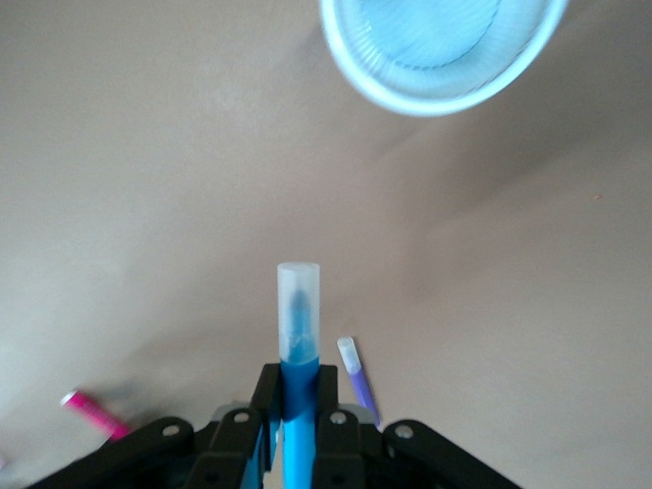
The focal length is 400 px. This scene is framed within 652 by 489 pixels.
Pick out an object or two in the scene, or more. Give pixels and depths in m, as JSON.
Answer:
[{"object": "marker", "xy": [299, 317], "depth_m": 0.139}, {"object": "cup", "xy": [443, 51], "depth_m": 0.234}]

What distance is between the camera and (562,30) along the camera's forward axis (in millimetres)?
223

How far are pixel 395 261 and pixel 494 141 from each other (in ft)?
0.386

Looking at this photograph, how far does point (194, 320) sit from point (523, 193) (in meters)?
0.326

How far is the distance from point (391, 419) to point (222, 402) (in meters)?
0.202

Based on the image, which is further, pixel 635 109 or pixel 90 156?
pixel 90 156

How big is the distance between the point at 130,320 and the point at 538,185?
41.2cm

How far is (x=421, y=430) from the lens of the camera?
110 mm

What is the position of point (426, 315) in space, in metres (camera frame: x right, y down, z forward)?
(0.086, 0.061, 0.348)

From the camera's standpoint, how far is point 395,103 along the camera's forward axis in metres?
0.169

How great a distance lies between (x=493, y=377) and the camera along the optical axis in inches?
14.63

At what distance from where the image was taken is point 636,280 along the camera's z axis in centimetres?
29.4

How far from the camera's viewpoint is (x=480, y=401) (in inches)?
15.44

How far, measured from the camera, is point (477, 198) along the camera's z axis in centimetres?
28.4

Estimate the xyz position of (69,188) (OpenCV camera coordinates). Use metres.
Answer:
(-0.231, -0.051, 0.348)

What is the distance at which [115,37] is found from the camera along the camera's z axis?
0.272m

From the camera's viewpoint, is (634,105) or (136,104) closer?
(634,105)

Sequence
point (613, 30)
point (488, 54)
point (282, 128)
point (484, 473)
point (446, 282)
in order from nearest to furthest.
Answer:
point (484, 473)
point (488, 54)
point (613, 30)
point (282, 128)
point (446, 282)
